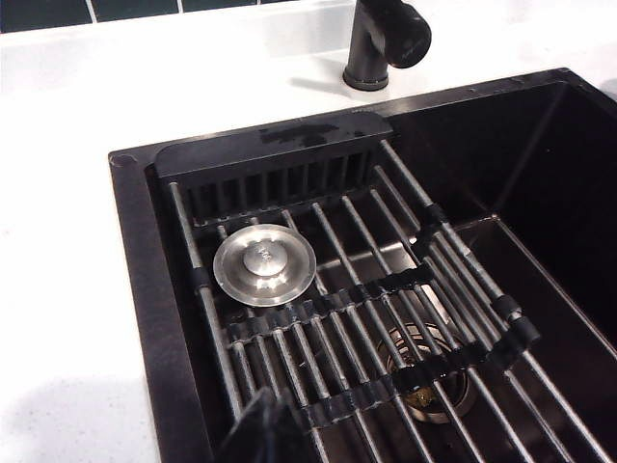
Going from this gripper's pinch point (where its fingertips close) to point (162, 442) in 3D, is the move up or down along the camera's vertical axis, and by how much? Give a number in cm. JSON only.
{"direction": "down", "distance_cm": 6.8}

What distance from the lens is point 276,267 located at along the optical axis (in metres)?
0.36

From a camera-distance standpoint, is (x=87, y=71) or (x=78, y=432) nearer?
(x=78, y=432)

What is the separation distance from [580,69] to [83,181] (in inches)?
21.38

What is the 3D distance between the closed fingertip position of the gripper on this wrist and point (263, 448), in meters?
0.01

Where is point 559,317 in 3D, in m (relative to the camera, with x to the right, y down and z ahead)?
(0.288, 0.101, 0.521)

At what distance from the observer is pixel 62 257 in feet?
0.96

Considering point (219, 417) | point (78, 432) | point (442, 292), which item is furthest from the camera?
point (442, 292)

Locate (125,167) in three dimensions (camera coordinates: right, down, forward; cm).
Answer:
(-15.3, -5.2, 35.2)

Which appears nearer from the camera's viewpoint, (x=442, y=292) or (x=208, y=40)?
(x=442, y=292)

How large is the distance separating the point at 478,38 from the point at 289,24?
0.831ft

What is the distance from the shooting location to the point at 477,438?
17.02 inches

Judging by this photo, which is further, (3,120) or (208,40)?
(208,40)

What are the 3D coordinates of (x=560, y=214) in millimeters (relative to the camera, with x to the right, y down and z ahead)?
(291, -21, 526)

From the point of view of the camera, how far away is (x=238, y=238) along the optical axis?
15.11 inches

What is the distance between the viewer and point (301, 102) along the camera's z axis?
1.428 feet

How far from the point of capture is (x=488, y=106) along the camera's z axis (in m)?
0.46

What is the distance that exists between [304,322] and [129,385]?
0.472 feet

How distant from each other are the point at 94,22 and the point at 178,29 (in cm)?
7.3

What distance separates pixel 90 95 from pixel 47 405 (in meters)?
0.30

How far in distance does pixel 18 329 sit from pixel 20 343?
10mm

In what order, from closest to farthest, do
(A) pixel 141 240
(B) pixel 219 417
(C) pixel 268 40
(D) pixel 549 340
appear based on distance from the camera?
(B) pixel 219 417 < (A) pixel 141 240 < (C) pixel 268 40 < (D) pixel 549 340

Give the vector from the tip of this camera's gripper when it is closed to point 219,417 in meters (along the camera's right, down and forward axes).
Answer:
(-0.046, 0.067, 0.154)

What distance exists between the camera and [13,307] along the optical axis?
26.6 centimetres

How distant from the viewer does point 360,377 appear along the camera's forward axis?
1.064ft

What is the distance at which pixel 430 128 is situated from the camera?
454 millimetres

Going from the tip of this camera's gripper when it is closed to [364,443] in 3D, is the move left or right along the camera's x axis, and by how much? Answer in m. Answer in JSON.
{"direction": "right", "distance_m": 0.042}
